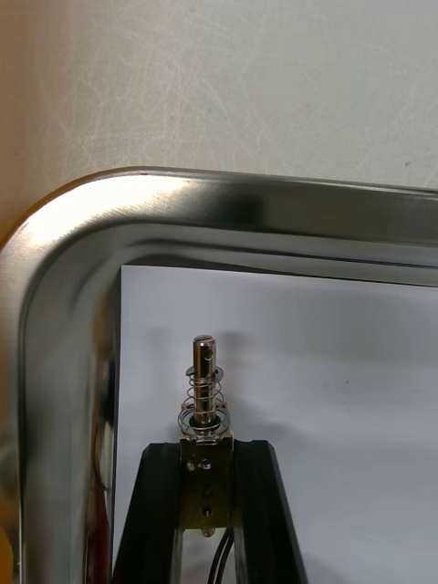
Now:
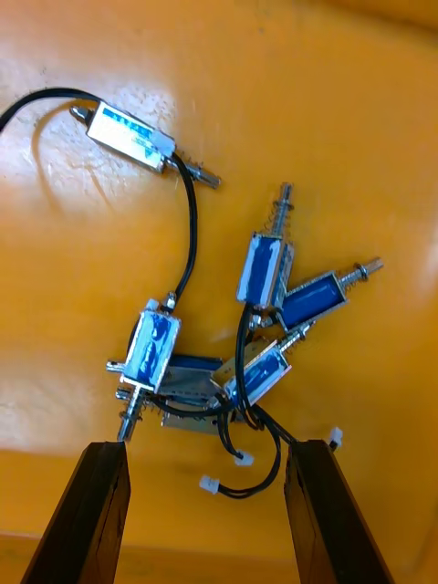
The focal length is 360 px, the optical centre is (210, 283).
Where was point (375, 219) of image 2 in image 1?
out of view
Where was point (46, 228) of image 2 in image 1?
out of view
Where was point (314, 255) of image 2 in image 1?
out of view
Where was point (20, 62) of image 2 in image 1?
out of view
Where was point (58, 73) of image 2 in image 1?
out of view
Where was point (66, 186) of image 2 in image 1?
out of view
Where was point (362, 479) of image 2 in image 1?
out of view
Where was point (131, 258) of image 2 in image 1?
out of view
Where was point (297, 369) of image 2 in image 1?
out of view
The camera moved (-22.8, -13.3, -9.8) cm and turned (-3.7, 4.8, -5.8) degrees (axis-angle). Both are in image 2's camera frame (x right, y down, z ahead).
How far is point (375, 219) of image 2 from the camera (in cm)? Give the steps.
Same point in image 1: out of view, so can't triangulate
Estimated depth ≈ 15.9 cm
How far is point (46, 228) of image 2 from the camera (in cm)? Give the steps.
Same point in image 1: out of view, so can't triangulate
Estimated depth ≈ 14.9 cm
